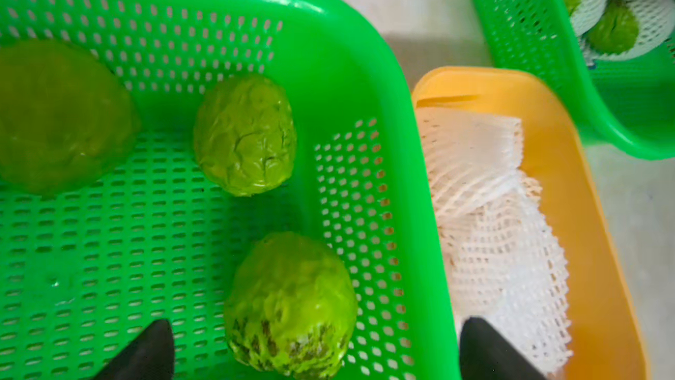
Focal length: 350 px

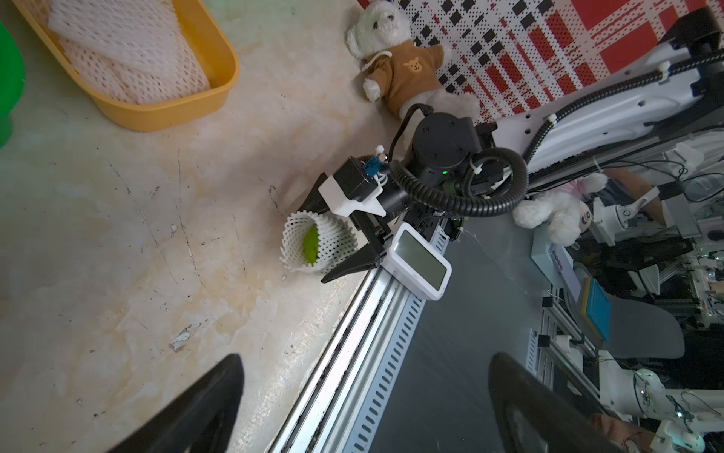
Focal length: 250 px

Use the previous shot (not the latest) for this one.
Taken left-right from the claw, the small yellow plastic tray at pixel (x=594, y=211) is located 216 mm to the right.
